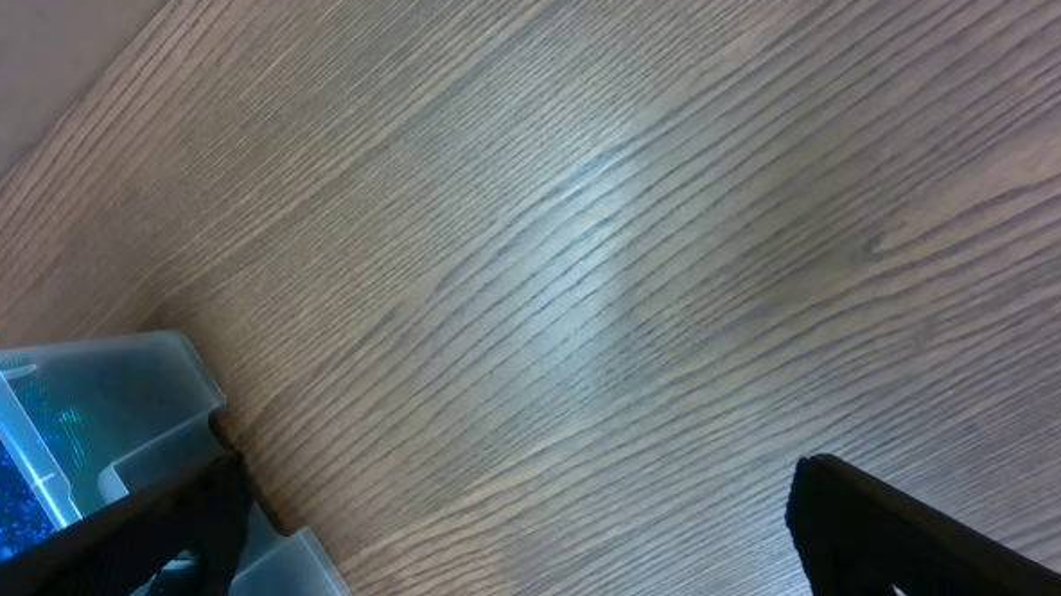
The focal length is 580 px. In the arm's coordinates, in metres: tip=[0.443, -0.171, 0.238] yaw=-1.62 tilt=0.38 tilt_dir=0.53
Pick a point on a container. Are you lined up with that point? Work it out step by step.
Container: at (99, 406)
Where the gripper would land: (613, 284)
Error right in the picture: about -0.285 m
Error up in the picture: about -0.071 m
Picture right, in the arm's axes = (cos(yaw), sin(yaw)) = (cos(-1.62), sin(-1.62)) = (-0.049, -0.999)
Picture up, in the arm's axes = (-sin(yaw), cos(yaw)) = (0.999, -0.049)
Move = error right * picture right + error up * picture up = -0.285 * (-0.049, -0.999) + (-0.071) * (0.999, -0.049) = (-0.057, 0.288) m
New position = tip + move = (0.443, -0.171) + (-0.057, 0.288) = (0.386, 0.117) m
Length of the move = sqrt((-0.057)^2 + 0.288^2) = 0.294 m
Lined up (within 0.02 m)? 0.294 >= 0.02, so no
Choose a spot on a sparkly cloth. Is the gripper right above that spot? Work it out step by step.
Sparkly cloth: at (18, 530)
Where the gripper would land: (613, 284)
Error right in the picture: about -0.297 m
Error up in the picture: about -0.126 m
Picture right, in the arm's axes = (cos(yaw), sin(yaw)) = (cos(-1.62), sin(-1.62)) = (-0.049, -0.999)
Picture up, in the arm's axes = (-sin(yaw), cos(yaw)) = (0.999, -0.049)
Move = error right * picture right + error up * picture up = -0.297 * (-0.049, -0.999) + (-0.126) * (0.999, -0.049) = (-0.111, 0.303) m
New position = tip + move = (0.443, -0.171) + (-0.111, 0.303) = (0.332, 0.132) m
Length of the move = sqrt((-0.111)^2 + 0.303^2) = 0.323 m
Lined up (within 0.02 m)? 0.323 >= 0.02, so no
